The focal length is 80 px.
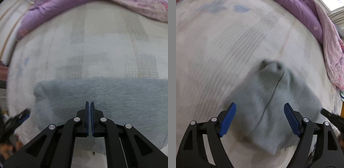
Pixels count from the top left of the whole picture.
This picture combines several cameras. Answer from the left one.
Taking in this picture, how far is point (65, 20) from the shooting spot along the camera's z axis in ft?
0.983

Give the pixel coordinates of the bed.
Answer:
(68, 28)

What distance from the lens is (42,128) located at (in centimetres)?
25.3

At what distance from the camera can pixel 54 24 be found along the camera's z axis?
32.1 cm

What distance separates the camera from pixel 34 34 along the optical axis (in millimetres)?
379

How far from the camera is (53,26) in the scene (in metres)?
0.322

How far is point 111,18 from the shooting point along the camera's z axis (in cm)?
22.1

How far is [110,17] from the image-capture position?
224 mm

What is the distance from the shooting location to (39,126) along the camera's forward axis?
0.849ft
